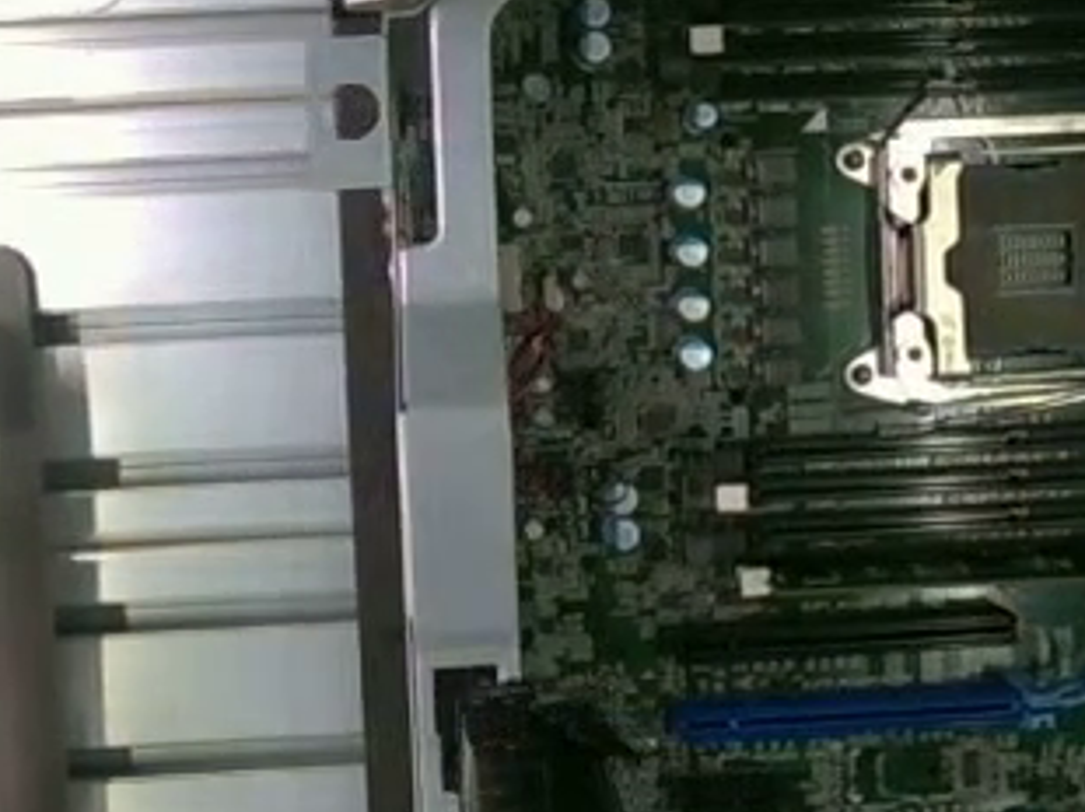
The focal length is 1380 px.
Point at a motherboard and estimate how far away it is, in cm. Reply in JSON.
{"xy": [1027, 344], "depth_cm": 35.8}
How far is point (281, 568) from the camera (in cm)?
37.6
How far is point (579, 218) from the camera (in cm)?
35.6
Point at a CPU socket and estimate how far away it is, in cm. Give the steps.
Location: (1037, 236)
Opposite edges: (1026, 118), (1035, 405)
Apparent size = √((1035 − 1026)² + (405 − 118)²) = 287 px
True size ≈ 7.5 cm
Depth = focal length × true size / apparent size = 1380 × 7.5 / 287 = 36.1 cm
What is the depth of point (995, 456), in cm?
35.9
